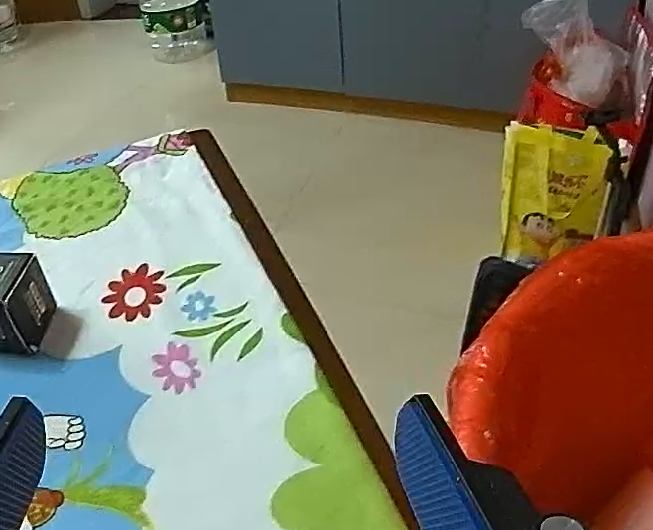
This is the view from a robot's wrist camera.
Along the viewing direction, how far away is pixel x=507, y=474, in mm? A rough figure will do.
Answer: ~95 mm.
Determine the distance from pixel x=478, y=322 to pixel x=479, y=128. (Unit: mm) A rough figure will do.
Answer: ~1297 mm.
Tell me the distance from the viewpoint to pixel x=237, y=272. (Unit: mm) A rough figure will do.
Answer: ~332 mm.
Depth to pixel x=478, y=208, please. (Unit: mm) A rough figure will do.
Answer: ~1400 mm.
Estimate how far pixel x=595, y=498 lies from pixel x=237, y=272 in the physical scene. (Unit: mm) A rough figure will do.
Answer: ~285 mm.
Is pixel x=478, y=322 at less than 340 mm from the camera?
Answer: No.
what depth is pixel x=479, y=128 at
(Unit: mm) A rough figure will do.
Answer: ~1678 mm.
